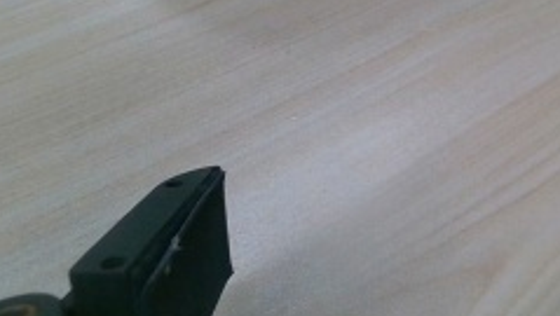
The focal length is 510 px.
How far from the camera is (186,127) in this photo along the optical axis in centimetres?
14.9

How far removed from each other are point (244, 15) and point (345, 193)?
0.229 ft

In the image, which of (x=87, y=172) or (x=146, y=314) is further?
(x=87, y=172)

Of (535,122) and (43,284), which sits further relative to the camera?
(535,122)

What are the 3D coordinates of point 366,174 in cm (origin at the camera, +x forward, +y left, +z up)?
(14.4, -2.5, -0.5)

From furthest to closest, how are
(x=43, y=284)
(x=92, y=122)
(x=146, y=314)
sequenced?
(x=92, y=122)
(x=43, y=284)
(x=146, y=314)

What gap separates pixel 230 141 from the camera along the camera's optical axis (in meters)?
0.15

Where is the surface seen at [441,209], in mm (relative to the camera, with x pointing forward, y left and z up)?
(140, -46, -15)

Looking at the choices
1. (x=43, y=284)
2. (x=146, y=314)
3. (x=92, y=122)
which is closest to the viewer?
(x=146, y=314)

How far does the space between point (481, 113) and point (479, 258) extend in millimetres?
49

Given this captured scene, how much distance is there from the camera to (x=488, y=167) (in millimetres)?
146

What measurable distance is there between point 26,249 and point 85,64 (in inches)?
2.21

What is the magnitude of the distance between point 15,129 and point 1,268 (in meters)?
0.04

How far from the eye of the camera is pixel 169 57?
0.527ft

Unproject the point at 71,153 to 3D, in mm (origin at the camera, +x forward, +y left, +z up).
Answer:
(145, 55, 1)

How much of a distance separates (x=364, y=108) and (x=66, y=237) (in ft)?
0.29

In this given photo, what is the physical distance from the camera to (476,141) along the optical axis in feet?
0.49

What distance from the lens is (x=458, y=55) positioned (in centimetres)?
16.6

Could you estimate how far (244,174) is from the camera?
0.14 meters

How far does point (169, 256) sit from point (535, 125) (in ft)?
0.42

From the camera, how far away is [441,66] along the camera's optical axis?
163 millimetres

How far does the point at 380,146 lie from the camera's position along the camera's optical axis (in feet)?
0.49

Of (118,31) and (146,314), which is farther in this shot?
(118,31)
